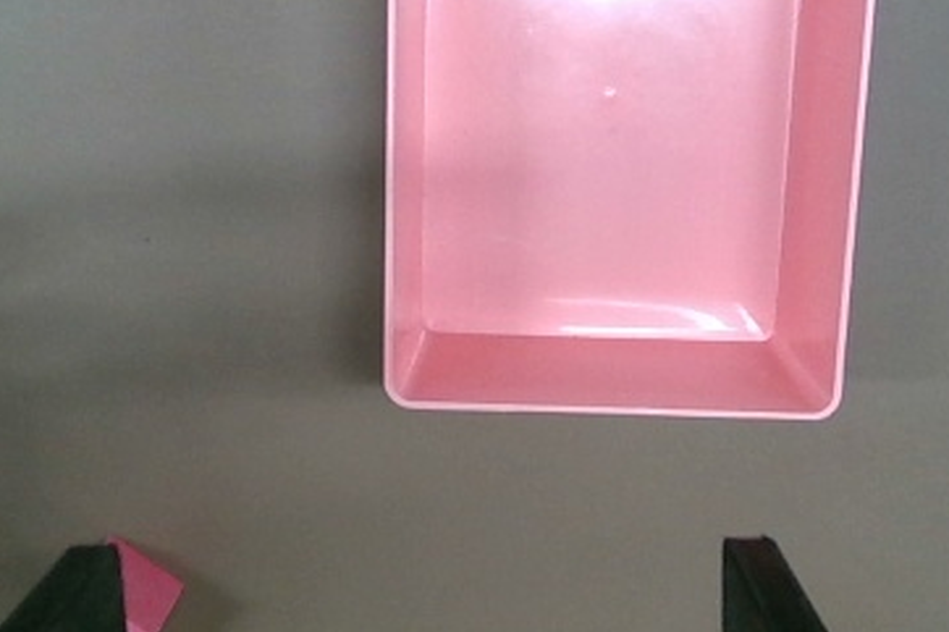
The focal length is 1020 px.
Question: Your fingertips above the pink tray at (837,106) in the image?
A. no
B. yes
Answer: A.

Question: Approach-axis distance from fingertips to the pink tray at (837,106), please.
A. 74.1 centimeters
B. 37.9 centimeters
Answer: B.

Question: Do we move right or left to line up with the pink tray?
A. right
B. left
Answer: A.

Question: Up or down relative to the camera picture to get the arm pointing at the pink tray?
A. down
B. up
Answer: B.

